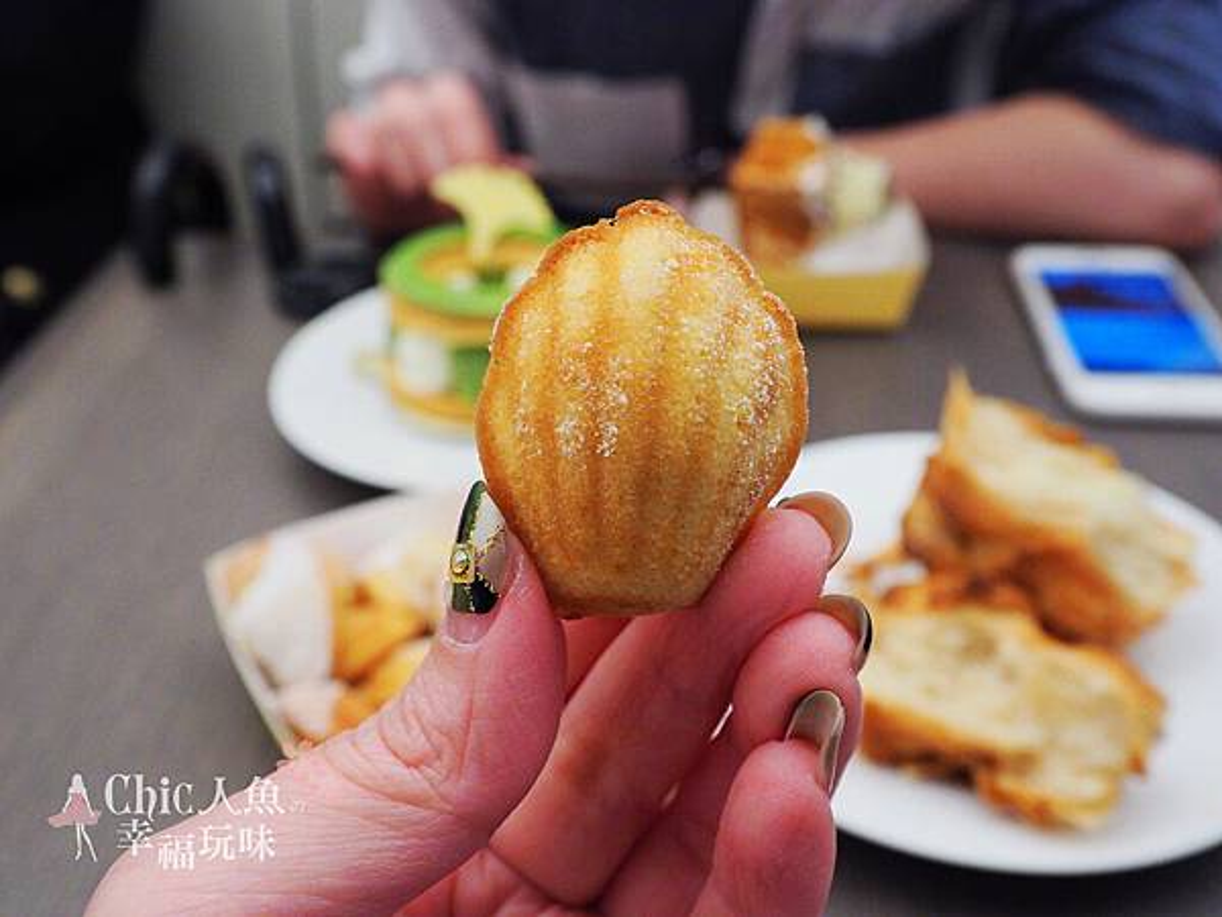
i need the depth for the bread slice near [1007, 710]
I'd say 45.2 centimeters.
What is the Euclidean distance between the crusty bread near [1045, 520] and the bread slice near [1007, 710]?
roughly 6.6 centimeters
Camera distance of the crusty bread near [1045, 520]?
I'd estimate 49.1 centimeters.
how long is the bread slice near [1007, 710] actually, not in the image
Roughly 7.7 centimeters at its longest.
